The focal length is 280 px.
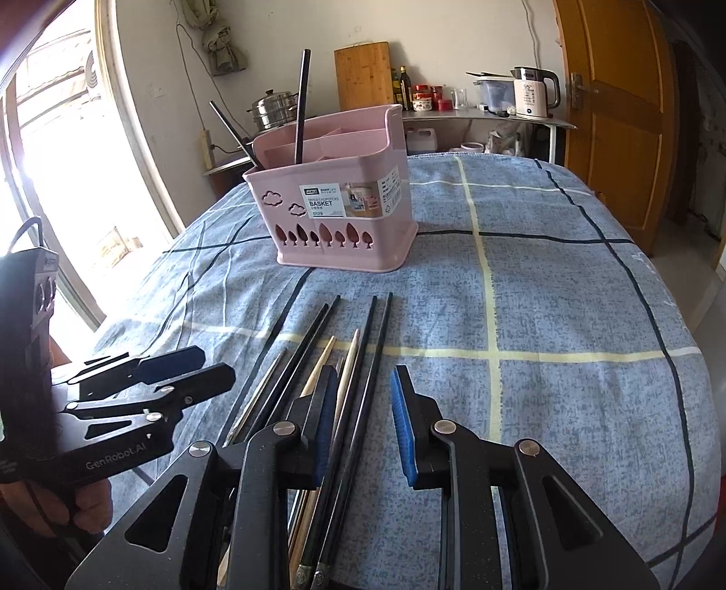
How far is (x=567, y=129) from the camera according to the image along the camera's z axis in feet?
2.649

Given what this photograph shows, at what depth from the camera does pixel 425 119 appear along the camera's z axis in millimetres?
920

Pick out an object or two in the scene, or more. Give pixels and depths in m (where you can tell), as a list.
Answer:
- wooden door (622, 114)
- pink utensil basket (336, 213): 0.232 m
- kettle (533, 93): 0.699 m
- cutting board (363, 75): 1.117 m

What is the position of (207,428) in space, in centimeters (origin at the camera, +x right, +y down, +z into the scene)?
(-11.1, 9.0, 16.6)

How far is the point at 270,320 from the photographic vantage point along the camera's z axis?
0.771ft

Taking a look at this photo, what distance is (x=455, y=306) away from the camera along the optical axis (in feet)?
0.666

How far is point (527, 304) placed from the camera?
0.612 ft

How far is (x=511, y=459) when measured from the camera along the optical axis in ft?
0.211

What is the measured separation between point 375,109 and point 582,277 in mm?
254

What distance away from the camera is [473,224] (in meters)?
0.283

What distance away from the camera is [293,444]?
0.073 m

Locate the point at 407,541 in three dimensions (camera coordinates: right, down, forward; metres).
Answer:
(0.023, 0.116, 0.099)

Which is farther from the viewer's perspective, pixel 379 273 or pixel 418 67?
pixel 418 67

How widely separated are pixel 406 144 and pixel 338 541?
5.121 ft

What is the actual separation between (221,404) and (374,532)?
0.456 ft

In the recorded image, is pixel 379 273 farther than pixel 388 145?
Yes

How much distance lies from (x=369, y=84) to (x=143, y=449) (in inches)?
64.31

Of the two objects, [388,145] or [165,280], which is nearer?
[388,145]
